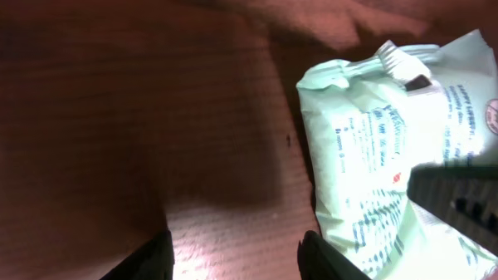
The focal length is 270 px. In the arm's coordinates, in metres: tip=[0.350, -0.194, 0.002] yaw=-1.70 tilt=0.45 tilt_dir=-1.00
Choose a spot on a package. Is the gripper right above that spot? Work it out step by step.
Package: at (399, 108)
Where the gripper would land: (222, 231)
Gap right in the picture ≈ 0.050 m
Gap up in the picture ≈ 0.049 m
Picture right, in the arm's axes = (cos(yaw), sin(yaw)) = (cos(-1.70), sin(-1.70)) = (-0.129, -0.992)
Picture up, in the arm's axes = (-sin(yaw), cos(yaw)) = (0.992, -0.129)
Move = gap right * picture right + gap up * picture up = 0.050 * (-0.129, -0.992) + 0.049 * (0.992, -0.129) = (0.042, -0.056) m
Goal = tip + move = (0.350, -0.194) + (0.042, -0.056) = (0.392, -0.250) m
Distance to move = sqrt(0.042^2 + (-0.056)^2) = 0.070 m
Lined up (within 0.02 m)? 0.070 >= 0.02, so no
